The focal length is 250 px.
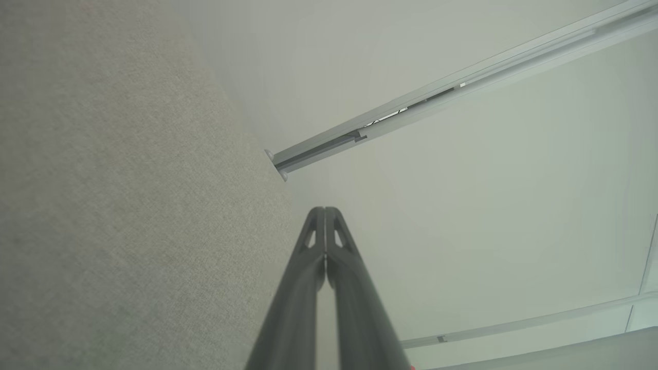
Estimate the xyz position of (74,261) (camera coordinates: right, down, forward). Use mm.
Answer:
(-137, 46, 131)

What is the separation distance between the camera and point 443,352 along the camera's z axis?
1.046m

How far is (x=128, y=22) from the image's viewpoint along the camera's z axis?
224 mm

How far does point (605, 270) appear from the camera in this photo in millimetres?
788

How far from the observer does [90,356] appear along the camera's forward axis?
12.3 cm

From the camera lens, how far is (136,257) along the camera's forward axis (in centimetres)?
16.1

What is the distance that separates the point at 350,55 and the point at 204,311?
0.543 meters

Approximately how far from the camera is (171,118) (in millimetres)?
231

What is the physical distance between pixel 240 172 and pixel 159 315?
16.9cm

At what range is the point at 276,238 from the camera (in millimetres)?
320

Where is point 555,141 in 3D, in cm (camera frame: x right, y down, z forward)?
(56.5, -9.1, 60.5)

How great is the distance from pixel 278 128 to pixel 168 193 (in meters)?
0.487

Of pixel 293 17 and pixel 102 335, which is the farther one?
pixel 293 17

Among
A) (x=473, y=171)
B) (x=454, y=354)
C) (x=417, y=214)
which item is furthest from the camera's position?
(x=454, y=354)

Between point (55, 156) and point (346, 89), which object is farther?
point (346, 89)

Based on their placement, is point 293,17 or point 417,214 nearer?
point 293,17

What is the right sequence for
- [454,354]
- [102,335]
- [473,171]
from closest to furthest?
[102,335] → [473,171] → [454,354]

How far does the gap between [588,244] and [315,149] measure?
893mm

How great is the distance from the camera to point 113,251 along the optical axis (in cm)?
15.0

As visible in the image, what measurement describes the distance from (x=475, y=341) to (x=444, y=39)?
3.808 feet

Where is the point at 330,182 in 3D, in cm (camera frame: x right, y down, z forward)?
(1.0, 1.5, 74.3)

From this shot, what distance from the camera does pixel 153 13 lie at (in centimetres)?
26.5

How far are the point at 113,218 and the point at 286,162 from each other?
551 mm
